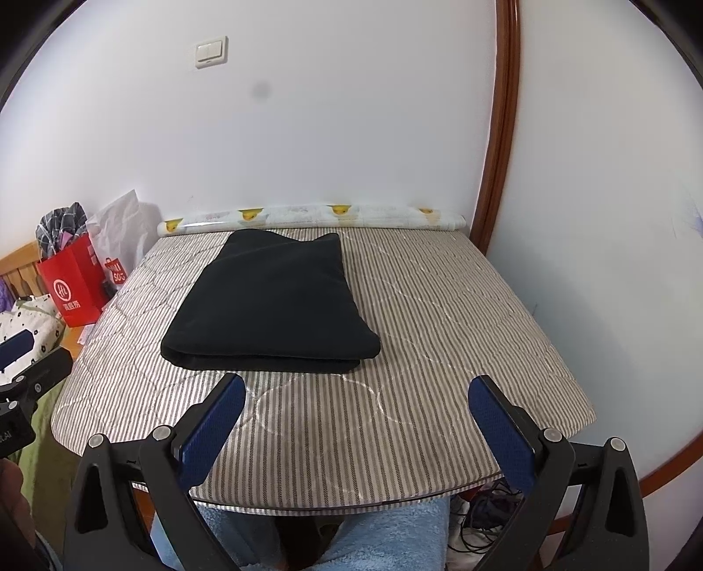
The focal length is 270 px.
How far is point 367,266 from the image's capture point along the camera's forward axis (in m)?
0.58

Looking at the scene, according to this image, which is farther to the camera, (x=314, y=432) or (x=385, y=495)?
(x=314, y=432)

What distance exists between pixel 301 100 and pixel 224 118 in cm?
21.0

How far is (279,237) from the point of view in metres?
0.61

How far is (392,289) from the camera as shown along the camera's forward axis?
1.697 ft

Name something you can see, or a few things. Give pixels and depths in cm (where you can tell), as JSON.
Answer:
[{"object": "striped table cover", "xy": [440, 334], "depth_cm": 42.5}, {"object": "black garment", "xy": [273, 299], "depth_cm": 38.3}, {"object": "rolled duck-print sheet", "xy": [308, 218], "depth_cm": 70.3}, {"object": "red paper bag", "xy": [73, 281]}]

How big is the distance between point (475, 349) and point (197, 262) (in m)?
0.61

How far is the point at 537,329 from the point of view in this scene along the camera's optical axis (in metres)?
0.44

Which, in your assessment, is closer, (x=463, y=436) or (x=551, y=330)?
(x=463, y=436)

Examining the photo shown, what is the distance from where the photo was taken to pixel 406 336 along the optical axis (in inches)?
16.60

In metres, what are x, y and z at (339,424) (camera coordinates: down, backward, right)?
(0.155, -0.299, -0.020)

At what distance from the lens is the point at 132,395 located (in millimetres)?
279

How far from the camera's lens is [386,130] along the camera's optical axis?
62.4 cm

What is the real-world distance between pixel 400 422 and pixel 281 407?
0.15 metres

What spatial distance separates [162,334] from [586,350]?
0.83m

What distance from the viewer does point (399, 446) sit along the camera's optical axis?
10.93 inches

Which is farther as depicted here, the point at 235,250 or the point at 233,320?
the point at 235,250

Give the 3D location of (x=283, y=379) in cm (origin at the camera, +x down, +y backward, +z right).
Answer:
(11.3, -34.2, -9.7)
